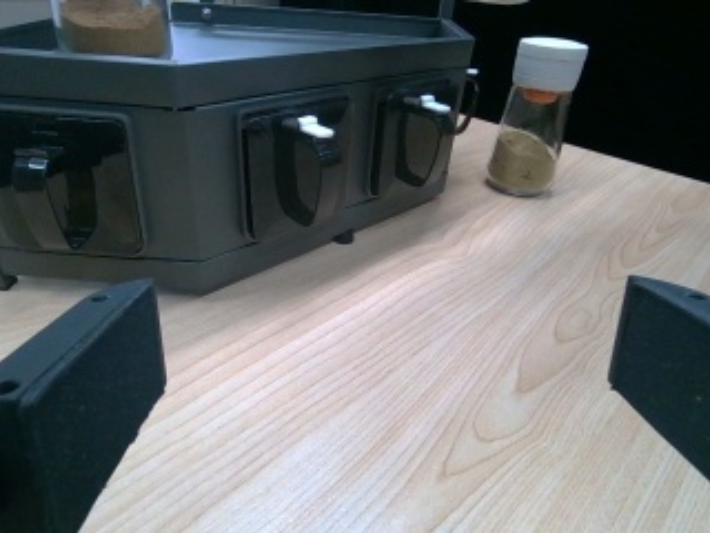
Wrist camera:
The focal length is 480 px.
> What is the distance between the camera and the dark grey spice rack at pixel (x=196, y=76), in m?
0.274
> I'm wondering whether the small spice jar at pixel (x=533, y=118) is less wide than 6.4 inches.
yes
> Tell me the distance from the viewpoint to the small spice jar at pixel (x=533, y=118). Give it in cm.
51.4
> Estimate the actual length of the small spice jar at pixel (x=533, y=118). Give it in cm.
16.2
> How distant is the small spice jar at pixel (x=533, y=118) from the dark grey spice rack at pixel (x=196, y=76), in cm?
38.2
